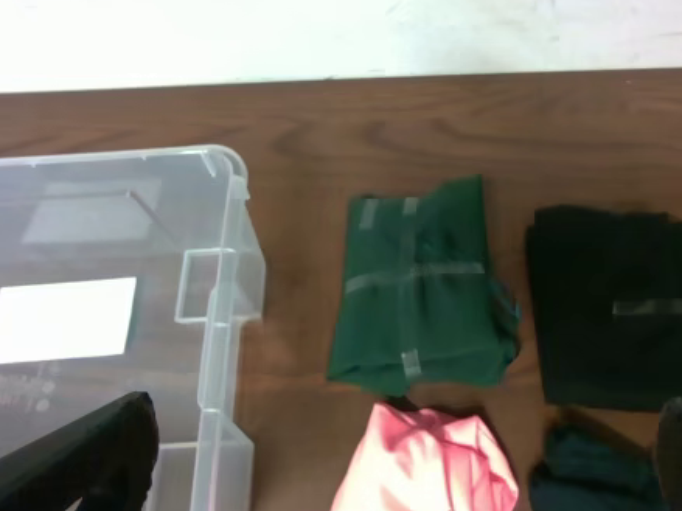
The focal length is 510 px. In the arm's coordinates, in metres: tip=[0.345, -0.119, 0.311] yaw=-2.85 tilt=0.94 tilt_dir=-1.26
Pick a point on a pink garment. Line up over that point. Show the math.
Pink garment: at (429, 485)
Going straight down, the gripper lands at: (418, 505)
Gap right in the image ≈ 0.007 m
Gap up in the image ≈ 0.013 m
Image right, in the arm's axes = (cos(yaw), sin(yaw)) = (cos(-2.85), sin(-2.85)) = (-0.958, -0.287)
Image up, in the arm's axes = (-sin(yaw), cos(yaw)) = (0.287, -0.958)
Move = gap right * image right + gap up * image up = 0.007 * (-0.958, -0.287) + 0.013 * (0.287, -0.958) = (-0.003, -0.014) m
New position = tip + move = (0.345, -0.119) + (-0.003, -0.014) = (0.342, -0.133) m
Length of the move = sqrt((-0.003)^2 + (-0.014)^2) = 0.014 m
Lined up to begin with (within 0.02 m)? 0.014 < 0.02, so yes
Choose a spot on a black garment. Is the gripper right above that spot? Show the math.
Black garment: at (615, 263)
Going straight down, the gripper lands at: (418, 505)
Gap right in the image ≈ 0.167 m
Gap up in the image ≈ 0.184 m
Image right, in the arm's axes = (cos(yaw), sin(yaw)) = (cos(-2.85), sin(-2.85)) = (-0.958, -0.287)
Image up, in the arm's axes = (-sin(yaw), cos(yaw)) = (0.287, -0.958)
Move = gap right * image right + gap up * image up = 0.167 * (-0.958, -0.287) + 0.184 * (0.287, -0.958) = (-0.107, -0.224) m
New position = tip + move = (0.345, -0.119) + (-0.107, -0.224) = (0.238, -0.343) m
Length of the move = sqrt((-0.107)^2 + (-0.224)^2) = 0.248 m
Lined up (within 0.02 m)? 0.248 >= 0.02, so no
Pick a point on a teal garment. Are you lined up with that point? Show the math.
Teal garment: at (426, 331)
Going straight down, the gripper lands at: (418, 505)
Gap right in the image ≈ 0.007 m
Gap up in the image ≈ 0.123 m
Image right, in the arm's axes = (cos(yaw), sin(yaw)) = (cos(-2.85), sin(-2.85)) = (-0.958, -0.287)
Image up, in the arm's axes = (-sin(yaw), cos(yaw)) = (0.287, -0.958)
Move = gap right * image right + gap up * image up = 0.007 * (-0.958, -0.287) + 0.123 * (0.287, -0.958) = (0.029, -0.120) m
New position = tip + move = (0.345, -0.119) + (0.029, -0.120) = (0.374, -0.239) m
Length of the move = sqrt(0.029^2 + (-0.120)^2) = 0.123 m
Lined up (within 0.02 m)? 0.123 >= 0.02, so no
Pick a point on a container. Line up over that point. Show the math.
Container: at (118, 215)
Going straight down, the gripper lands at: (418, 505)
Gap right in the image ≈ -0.251 m
Gap up in the image ≈ 0.215 m
Image right, in the arm's axes = (cos(yaw), sin(yaw)) = (cos(-2.85), sin(-2.85)) = (-0.958, -0.287)
Image up, in the arm's axes = (-sin(yaw), cos(yaw)) = (0.287, -0.958)
Move = gap right * image right + gap up * image up = -0.251 * (-0.958, -0.287) + 0.215 * (0.287, -0.958) = (0.302, -0.134) m
New position = tip + move = (0.345, -0.119) + (0.302, -0.134) = (0.647, -0.253) m
Length of the move = sqrt(0.302^2 + (-0.134)^2) = 0.330 m
Lined up to begin with (within 0.02 m)? 0.330 >= 0.02, so no
